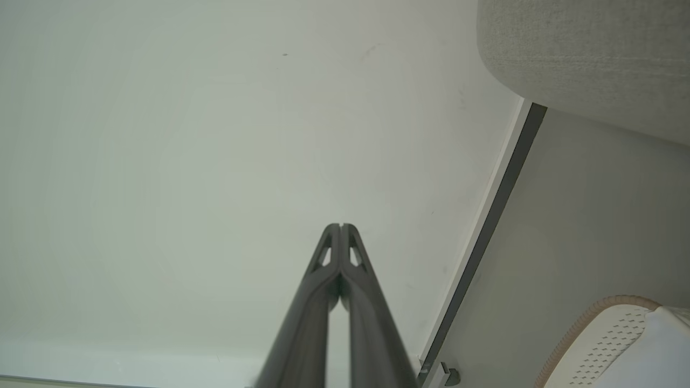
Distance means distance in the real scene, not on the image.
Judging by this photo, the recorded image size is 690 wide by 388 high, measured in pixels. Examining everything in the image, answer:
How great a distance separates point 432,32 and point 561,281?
0.583m

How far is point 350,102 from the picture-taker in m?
0.575

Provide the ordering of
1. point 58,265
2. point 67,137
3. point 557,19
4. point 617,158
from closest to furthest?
point 557,19 → point 617,158 → point 67,137 → point 58,265

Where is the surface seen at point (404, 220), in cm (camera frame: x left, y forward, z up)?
(-17.2, 73.5, -1.7)

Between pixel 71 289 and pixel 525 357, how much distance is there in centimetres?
130.7

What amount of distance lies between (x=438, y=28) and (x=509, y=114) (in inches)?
10.22

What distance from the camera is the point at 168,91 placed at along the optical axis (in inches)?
21.46

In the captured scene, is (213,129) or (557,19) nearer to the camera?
(557,19)

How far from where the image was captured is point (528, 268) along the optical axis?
0.632m

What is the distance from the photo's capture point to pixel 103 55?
50.1 centimetres

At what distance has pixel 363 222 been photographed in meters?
0.728

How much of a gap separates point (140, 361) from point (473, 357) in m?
1.216

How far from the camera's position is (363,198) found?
0.694m

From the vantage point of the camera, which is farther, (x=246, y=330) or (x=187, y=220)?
(x=246, y=330)

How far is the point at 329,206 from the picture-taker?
2.301 ft

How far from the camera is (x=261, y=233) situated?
0.733 m

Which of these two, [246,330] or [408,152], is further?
[246,330]

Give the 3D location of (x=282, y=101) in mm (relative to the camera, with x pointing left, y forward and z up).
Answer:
(131, 568, 246)

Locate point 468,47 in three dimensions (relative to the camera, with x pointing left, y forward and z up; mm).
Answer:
(-260, 529, 346)

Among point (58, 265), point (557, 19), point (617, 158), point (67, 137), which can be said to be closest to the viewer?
point (557, 19)

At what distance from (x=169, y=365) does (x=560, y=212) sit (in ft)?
4.512

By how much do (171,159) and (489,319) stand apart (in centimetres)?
96.0

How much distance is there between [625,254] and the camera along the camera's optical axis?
418 millimetres
